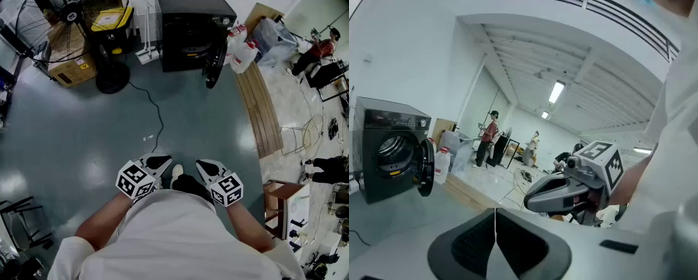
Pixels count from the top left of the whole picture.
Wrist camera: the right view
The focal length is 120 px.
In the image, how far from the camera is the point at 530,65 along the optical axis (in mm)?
2624

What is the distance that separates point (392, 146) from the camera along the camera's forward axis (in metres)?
0.724

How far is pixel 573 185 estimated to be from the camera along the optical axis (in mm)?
193

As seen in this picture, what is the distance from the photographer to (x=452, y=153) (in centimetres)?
197.5

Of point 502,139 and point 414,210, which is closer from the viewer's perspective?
point 414,210

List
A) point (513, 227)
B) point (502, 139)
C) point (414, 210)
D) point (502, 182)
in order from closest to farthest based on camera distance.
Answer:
point (513, 227), point (414, 210), point (502, 182), point (502, 139)

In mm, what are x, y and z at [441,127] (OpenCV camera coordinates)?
(-1592, -296, 1965)

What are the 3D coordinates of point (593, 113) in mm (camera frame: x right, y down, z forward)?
(2218, -862, 3612)

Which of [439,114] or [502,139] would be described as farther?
[502,139]

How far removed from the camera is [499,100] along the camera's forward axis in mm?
4617

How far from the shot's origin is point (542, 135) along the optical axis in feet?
18.803

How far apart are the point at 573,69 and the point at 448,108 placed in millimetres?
2574

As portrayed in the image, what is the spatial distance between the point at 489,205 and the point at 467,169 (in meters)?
1.362

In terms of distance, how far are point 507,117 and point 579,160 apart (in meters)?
5.525

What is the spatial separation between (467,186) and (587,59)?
9.479ft

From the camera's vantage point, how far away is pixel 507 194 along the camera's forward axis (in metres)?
2.495

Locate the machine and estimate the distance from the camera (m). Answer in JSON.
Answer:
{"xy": [386, 157], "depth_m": 0.596}

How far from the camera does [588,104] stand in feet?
10.761
